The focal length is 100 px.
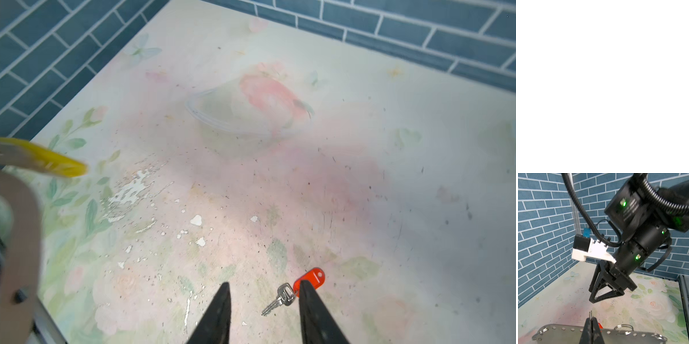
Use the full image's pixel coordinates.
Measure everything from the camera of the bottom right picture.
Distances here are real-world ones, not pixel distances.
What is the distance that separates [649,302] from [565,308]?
0.41 m

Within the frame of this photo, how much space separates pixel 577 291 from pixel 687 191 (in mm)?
542

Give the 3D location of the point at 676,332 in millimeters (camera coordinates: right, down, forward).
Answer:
(266, 255, 375)

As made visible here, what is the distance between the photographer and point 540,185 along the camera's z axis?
1.690 feet

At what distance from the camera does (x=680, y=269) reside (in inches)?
25.25

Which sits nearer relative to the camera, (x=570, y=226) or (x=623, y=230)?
(x=623, y=230)

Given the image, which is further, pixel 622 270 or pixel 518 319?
pixel 518 319

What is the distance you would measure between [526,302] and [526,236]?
13.61 inches

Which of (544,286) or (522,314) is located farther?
(544,286)

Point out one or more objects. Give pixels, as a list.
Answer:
- keyring [624, 326]

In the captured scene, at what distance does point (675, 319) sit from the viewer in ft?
1.36

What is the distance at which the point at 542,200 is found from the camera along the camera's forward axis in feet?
1.75

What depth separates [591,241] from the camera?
0.610ft

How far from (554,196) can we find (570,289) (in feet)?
1.83

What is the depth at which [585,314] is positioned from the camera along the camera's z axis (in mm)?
421

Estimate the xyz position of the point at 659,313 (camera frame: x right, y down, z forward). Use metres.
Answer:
(0.237, 0.224, 0.436)

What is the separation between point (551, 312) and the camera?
0.42 metres

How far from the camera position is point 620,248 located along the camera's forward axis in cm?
20.1
